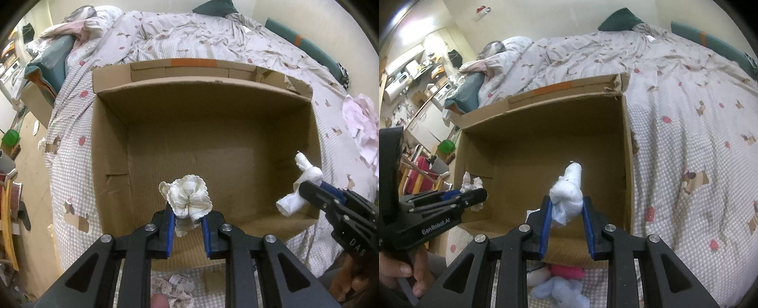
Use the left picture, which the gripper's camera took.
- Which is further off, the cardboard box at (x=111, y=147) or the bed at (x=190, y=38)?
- the bed
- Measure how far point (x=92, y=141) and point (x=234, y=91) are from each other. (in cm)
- about 15.6 cm
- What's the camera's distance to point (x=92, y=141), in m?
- about 0.113 m
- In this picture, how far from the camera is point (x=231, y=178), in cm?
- about 22.9 cm
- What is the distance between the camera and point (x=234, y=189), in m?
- about 0.227 m
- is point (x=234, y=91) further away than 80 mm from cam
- yes
